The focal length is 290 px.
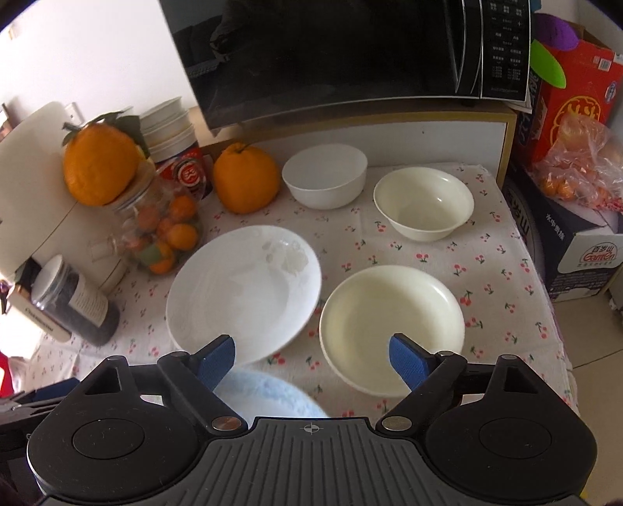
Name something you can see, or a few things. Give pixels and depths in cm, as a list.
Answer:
- white plate (243, 290): 31.2 cm

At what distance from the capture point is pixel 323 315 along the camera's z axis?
226 mm

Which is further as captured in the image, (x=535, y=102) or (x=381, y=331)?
(x=535, y=102)

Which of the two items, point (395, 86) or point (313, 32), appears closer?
point (313, 32)

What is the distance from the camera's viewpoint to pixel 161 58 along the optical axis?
0.450 metres

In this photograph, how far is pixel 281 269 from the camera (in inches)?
12.44

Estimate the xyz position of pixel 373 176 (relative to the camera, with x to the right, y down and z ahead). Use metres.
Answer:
(0.086, -0.131, 0.394)

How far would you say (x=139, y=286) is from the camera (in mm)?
349

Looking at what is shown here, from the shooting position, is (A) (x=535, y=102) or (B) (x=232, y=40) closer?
(B) (x=232, y=40)

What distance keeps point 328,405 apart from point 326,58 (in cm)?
35.7

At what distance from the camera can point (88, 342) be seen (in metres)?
0.298

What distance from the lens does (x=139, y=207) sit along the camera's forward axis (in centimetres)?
29.7

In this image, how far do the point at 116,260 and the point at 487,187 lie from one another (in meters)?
0.526

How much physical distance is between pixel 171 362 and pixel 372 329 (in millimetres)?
201

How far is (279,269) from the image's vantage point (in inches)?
12.46

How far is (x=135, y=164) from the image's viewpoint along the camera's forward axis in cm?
27.4

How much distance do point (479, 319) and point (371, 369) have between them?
11.3 centimetres

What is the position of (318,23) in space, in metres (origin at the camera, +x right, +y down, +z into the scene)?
(0.006, -0.270, 0.237)
